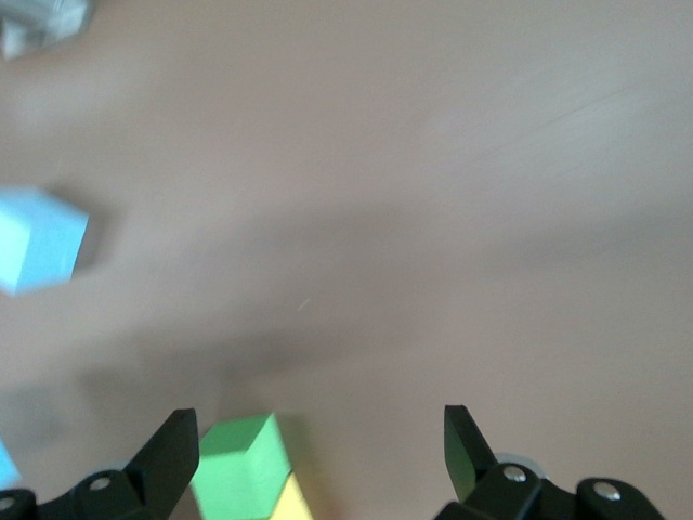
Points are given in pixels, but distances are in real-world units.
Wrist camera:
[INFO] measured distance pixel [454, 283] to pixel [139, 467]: 27.5 centimetres
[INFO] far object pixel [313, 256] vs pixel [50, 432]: pixel [50, 432]
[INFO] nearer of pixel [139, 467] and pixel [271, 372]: pixel [139, 467]
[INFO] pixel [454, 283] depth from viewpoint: 34.5 centimetres
